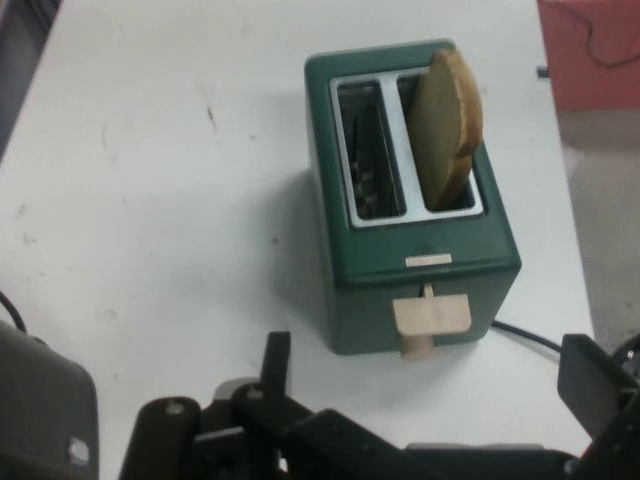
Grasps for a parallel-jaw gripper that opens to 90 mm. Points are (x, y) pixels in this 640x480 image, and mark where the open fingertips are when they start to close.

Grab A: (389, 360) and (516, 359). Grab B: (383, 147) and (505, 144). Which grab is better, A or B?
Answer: B

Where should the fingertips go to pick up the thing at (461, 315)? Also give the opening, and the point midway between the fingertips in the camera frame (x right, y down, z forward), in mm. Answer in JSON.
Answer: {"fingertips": [[380, 153], [505, 138]], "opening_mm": 90, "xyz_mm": [87, -67, 433]}

